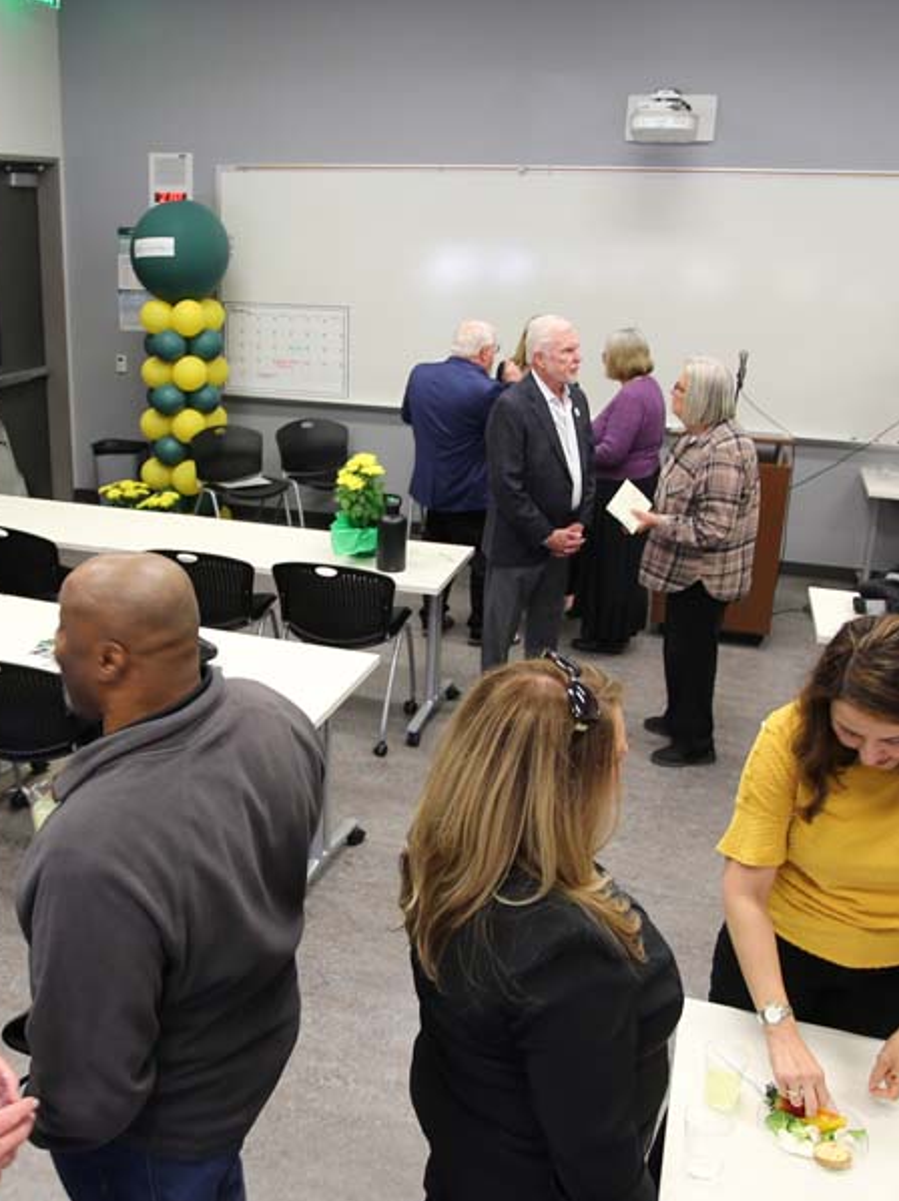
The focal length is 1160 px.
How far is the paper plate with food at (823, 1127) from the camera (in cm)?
176.8
